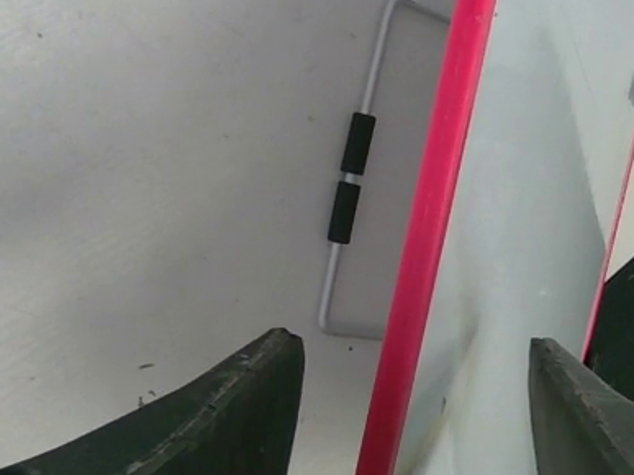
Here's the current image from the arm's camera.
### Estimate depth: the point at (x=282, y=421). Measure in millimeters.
About 137 millimeters

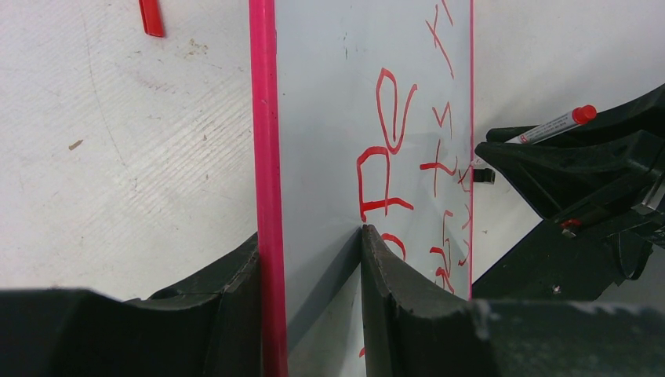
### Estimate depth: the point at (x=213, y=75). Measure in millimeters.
About 286 millimeters

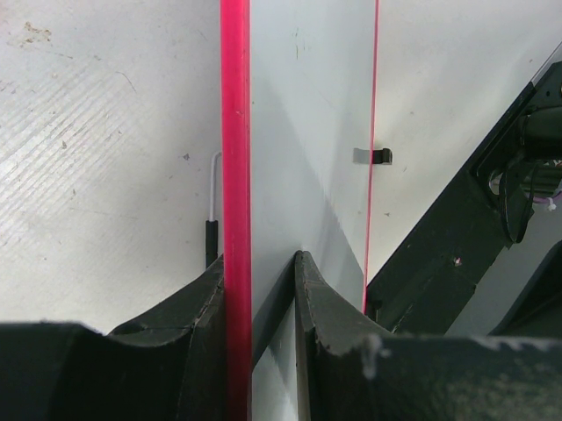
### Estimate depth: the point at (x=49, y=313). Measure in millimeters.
About 277 millimeters

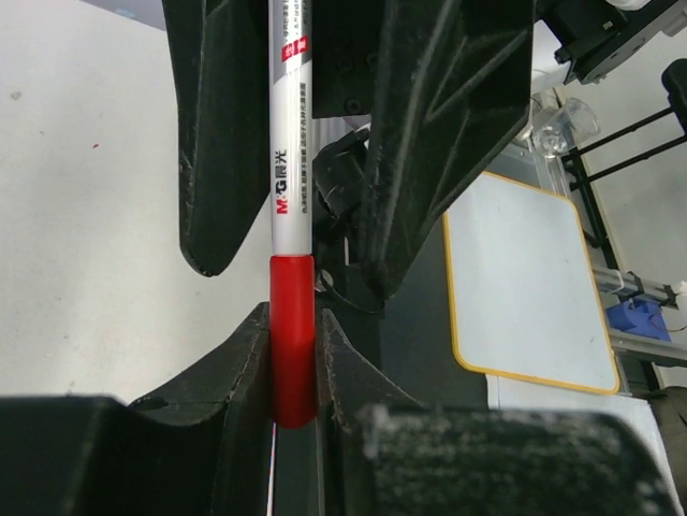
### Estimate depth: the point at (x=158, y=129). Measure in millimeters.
About 546 millimeters

